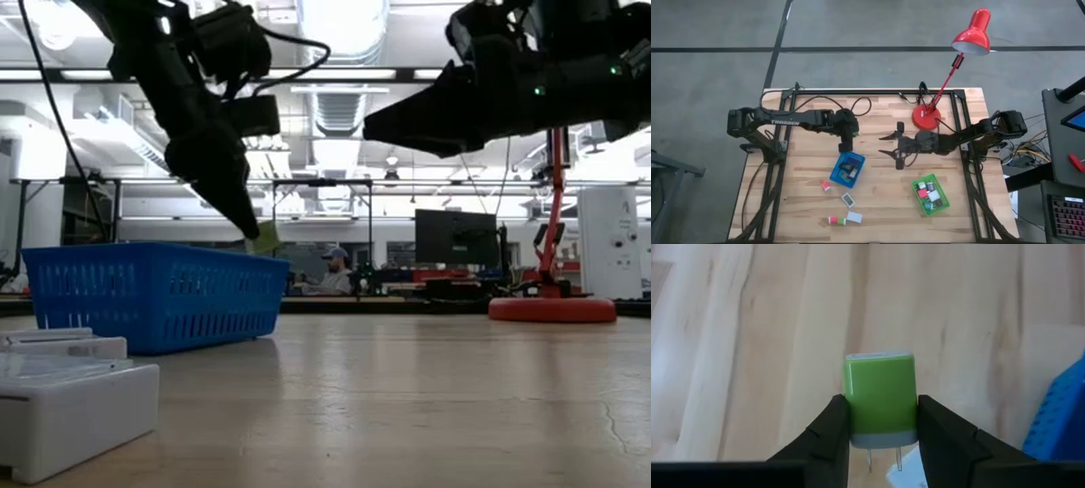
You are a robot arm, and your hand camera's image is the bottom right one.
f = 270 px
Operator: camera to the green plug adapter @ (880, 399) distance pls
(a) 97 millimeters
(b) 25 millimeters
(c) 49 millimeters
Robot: a
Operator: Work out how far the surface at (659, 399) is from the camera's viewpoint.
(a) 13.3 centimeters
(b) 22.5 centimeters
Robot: b
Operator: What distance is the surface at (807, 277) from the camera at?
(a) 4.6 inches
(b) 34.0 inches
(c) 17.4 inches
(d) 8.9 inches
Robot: d
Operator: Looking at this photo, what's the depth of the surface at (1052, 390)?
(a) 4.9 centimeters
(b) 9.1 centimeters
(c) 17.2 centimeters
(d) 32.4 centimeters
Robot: c
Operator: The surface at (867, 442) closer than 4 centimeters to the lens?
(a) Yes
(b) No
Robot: b
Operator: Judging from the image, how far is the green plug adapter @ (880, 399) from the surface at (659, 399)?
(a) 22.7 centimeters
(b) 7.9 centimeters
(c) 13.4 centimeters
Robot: a
